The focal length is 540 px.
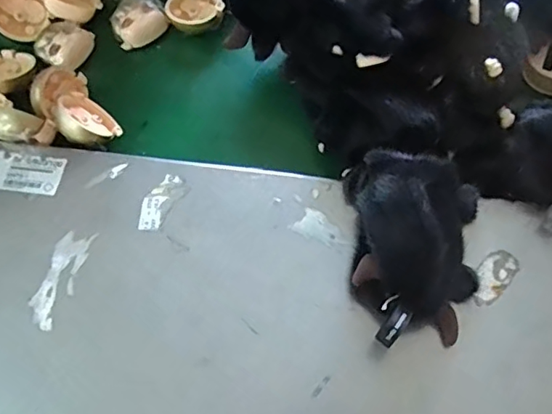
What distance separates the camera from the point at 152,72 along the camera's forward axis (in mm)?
492

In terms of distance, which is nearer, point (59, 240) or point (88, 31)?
point (59, 240)

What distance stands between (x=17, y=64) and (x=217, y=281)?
0.269 metres

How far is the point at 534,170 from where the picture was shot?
370 millimetres

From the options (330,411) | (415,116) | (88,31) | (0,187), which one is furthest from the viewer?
(88,31)

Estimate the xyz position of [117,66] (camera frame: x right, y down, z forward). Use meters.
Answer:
(-0.142, -0.126, 0.490)

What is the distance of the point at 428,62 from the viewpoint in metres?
0.395

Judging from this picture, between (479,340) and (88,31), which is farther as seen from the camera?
(88,31)

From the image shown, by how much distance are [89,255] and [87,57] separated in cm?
19.7

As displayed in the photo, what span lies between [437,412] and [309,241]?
0.450ft

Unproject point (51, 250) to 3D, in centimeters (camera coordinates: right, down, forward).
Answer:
(-15.8, 3.1, 38.9)

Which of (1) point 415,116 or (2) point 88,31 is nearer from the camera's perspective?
(1) point 415,116

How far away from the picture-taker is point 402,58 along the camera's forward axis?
0.389 metres

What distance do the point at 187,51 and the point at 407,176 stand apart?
0.256m

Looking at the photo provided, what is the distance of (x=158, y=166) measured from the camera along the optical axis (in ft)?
1.359

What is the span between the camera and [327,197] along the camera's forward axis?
1.296ft

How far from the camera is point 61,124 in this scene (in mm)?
430

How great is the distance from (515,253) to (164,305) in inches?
9.59

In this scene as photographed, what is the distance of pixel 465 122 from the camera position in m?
0.402

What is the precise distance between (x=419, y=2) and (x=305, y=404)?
291 mm

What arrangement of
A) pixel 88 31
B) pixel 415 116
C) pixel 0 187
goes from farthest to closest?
pixel 88 31 > pixel 0 187 > pixel 415 116

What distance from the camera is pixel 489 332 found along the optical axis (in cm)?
34.7

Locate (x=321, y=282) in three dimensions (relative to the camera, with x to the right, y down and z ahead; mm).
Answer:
(31, 51, 365)
